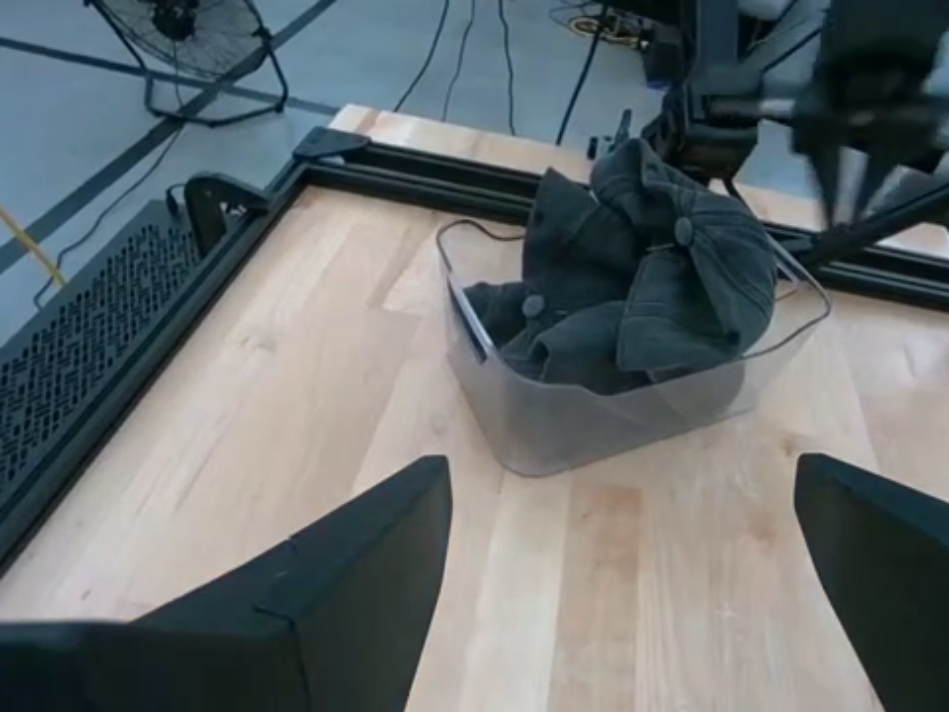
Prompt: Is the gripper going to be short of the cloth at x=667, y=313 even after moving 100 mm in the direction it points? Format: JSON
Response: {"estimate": true}

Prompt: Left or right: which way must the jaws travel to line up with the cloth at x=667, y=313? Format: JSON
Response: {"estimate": "right"}

